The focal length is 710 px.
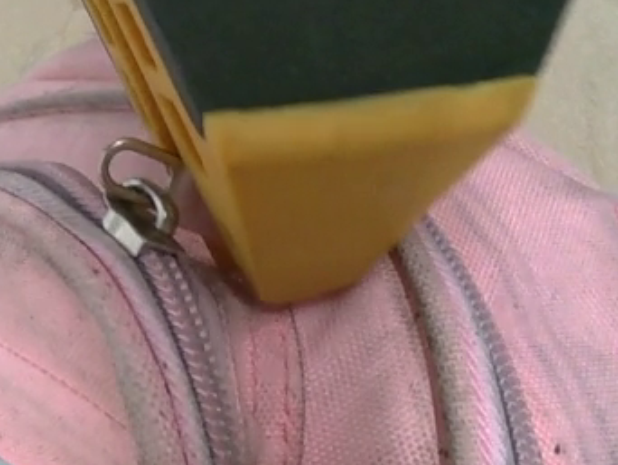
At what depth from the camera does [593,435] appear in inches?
4.39

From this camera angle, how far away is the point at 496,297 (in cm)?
11.3

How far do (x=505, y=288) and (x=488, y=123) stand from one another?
0.05 metres

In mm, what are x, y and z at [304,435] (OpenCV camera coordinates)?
(-1, 29, 101)

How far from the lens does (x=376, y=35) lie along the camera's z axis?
6.6cm

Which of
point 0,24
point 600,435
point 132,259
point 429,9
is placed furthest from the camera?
point 0,24

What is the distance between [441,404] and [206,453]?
0.118 ft

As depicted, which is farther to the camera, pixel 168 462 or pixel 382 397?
pixel 382 397

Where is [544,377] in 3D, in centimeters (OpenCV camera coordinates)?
(3.4, 2.1, 11.0)

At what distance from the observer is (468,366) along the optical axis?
0.10 m

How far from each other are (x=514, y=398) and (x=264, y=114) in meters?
0.06

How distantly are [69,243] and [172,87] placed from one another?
0.122 ft

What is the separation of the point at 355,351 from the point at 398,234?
0.85 inches

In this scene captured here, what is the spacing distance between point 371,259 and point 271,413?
0.086 ft

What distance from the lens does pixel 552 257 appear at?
0.401 feet

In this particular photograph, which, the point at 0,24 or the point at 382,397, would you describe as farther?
the point at 0,24

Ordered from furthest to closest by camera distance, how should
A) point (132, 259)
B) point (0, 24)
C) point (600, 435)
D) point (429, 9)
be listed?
1. point (0, 24)
2. point (600, 435)
3. point (132, 259)
4. point (429, 9)

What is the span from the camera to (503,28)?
0.07 meters

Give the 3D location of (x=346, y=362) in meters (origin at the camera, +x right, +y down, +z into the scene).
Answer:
(0.005, 0.019, 0.104)

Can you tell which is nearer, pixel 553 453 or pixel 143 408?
pixel 143 408

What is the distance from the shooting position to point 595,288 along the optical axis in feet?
0.41

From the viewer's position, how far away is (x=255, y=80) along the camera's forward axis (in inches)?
2.51

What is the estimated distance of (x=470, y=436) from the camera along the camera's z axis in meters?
0.10
